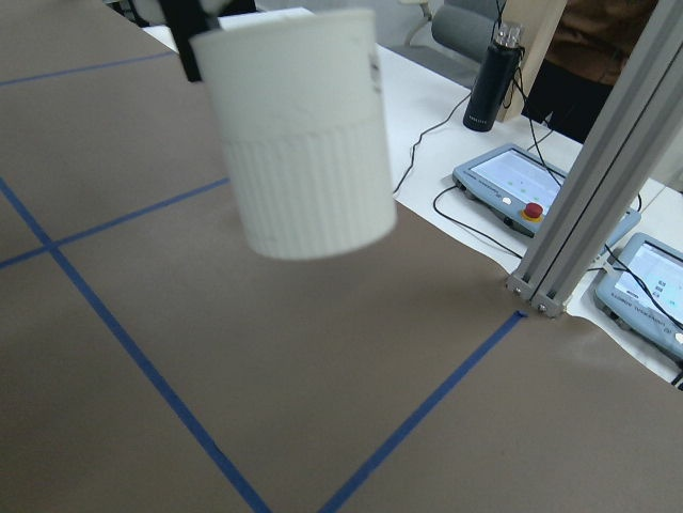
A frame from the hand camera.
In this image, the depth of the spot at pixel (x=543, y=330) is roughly 21.9in.
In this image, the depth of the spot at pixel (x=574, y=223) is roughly 19.8in.
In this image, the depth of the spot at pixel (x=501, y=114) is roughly 46.4in.
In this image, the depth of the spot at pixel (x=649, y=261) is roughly 31.8in.
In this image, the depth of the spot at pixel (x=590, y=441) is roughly 18.1in.
